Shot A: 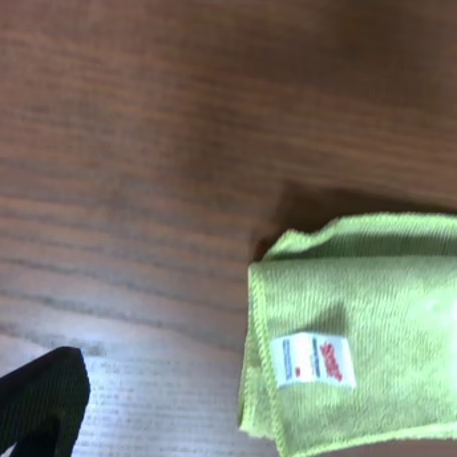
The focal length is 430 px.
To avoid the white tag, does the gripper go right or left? Left
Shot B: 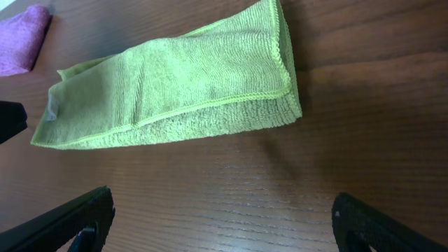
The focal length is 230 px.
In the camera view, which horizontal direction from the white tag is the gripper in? Right
